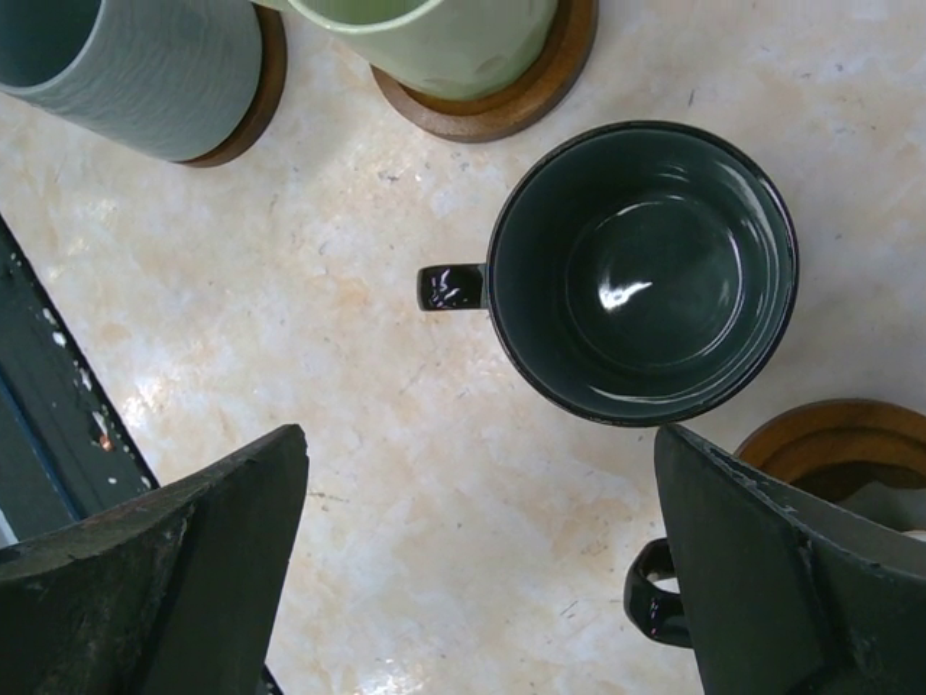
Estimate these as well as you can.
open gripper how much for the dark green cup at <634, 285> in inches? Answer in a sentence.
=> A grasp on the dark green cup at <634, 285> requires a jaw opening of about 3.5in.
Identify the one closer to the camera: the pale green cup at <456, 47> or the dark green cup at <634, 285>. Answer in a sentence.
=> Comparing the pale green cup at <456, 47> with the dark green cup at <634, 285>, the nearer to the camera is the pale green cup.
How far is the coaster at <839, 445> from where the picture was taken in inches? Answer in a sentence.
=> The z-distance from the camera to the coaster at <839, 445> is 9.7in.
